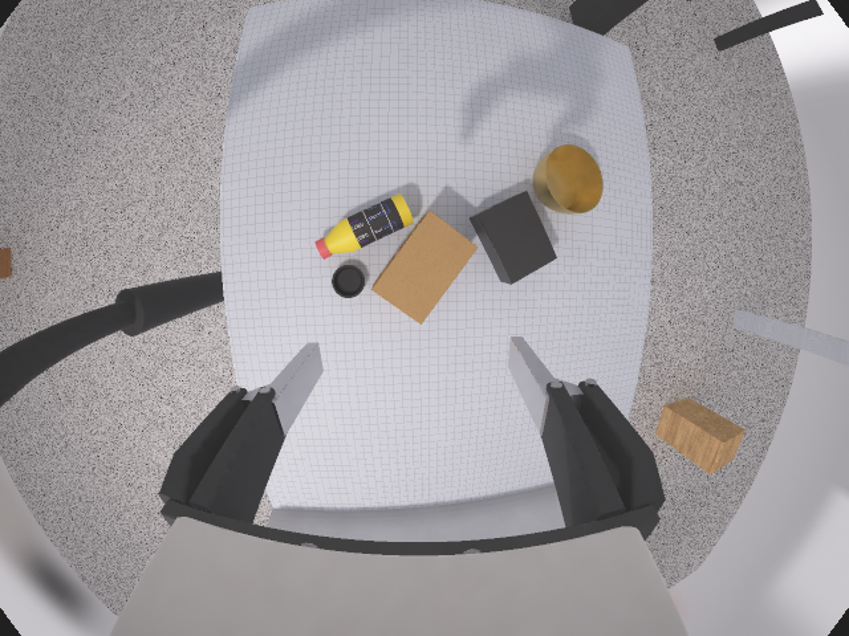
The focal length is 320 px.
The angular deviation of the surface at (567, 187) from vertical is 90°.
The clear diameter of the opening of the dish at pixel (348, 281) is 4.4 centimetres.
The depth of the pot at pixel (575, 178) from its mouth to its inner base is 6.2 centimetres.
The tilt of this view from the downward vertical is 14°.
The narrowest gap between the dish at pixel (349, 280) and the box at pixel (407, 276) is 1.2 centimetres.
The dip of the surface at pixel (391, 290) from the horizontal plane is 0°.
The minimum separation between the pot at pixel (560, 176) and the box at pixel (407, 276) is 14.7 centimetres.
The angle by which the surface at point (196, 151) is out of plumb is 90°.
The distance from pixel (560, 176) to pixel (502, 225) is 17.0 centimetres.
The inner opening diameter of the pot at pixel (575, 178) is 11.0 centimetres.
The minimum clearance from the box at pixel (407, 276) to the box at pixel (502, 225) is 2.9 centimetres.
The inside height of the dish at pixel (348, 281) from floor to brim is 1.2 centimetres.
